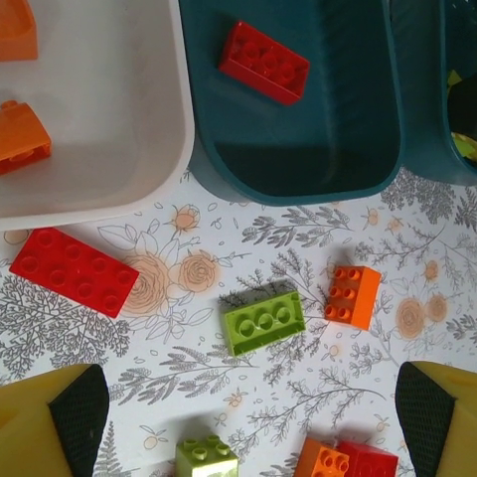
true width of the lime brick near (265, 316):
1.2 inches
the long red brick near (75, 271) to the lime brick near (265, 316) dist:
5.4 inches
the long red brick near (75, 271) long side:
2.5 inches
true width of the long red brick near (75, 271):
1.2 inches
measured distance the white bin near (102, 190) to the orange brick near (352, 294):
7.8 inches
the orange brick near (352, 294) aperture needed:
1.5 inches
